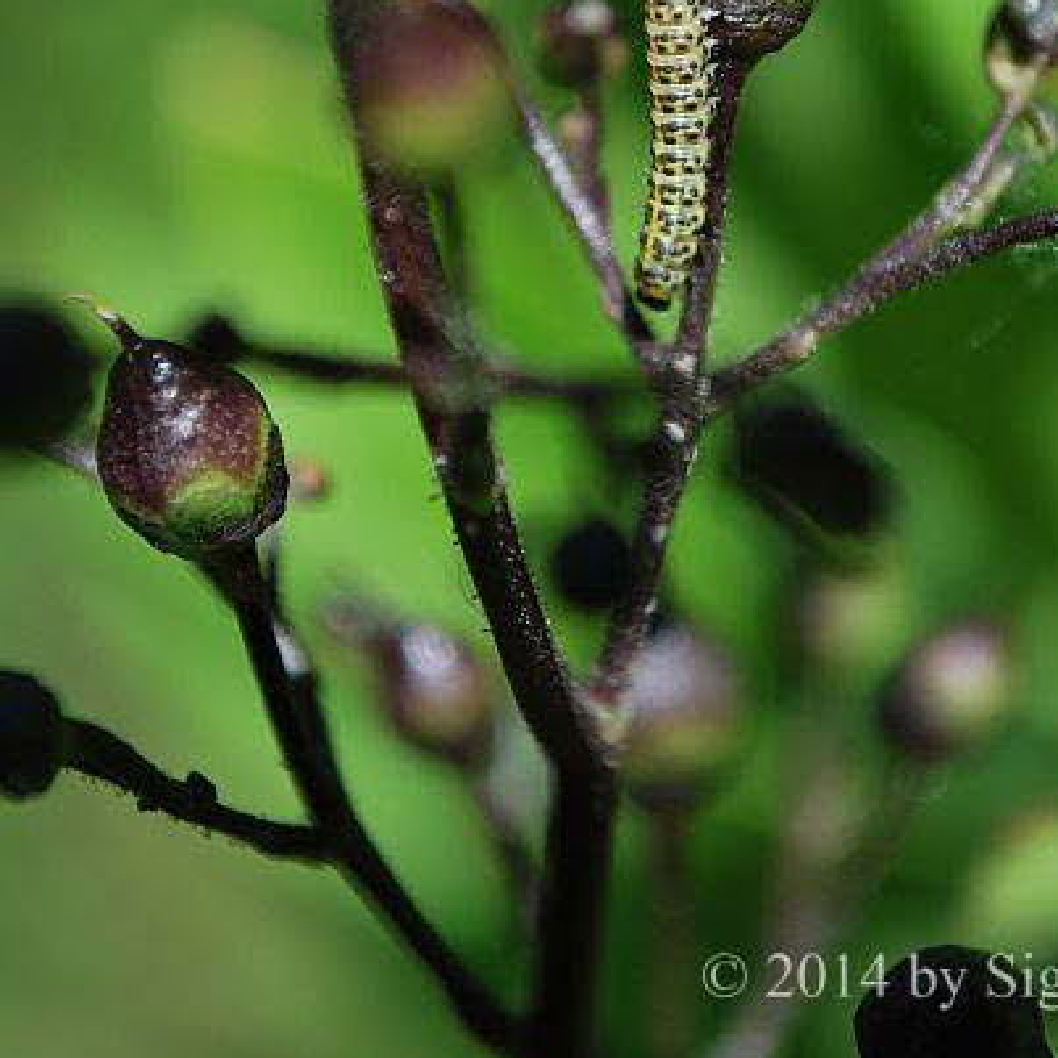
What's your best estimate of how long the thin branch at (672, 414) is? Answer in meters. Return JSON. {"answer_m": 0.024}
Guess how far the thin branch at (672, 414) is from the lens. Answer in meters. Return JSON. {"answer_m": 0.156}
